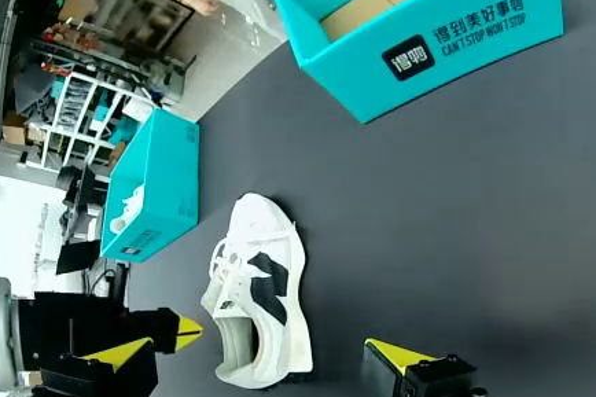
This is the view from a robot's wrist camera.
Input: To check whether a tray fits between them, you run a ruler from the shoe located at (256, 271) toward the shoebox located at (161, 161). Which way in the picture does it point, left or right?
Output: left
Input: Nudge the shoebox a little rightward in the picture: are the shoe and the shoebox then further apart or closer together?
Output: closer together
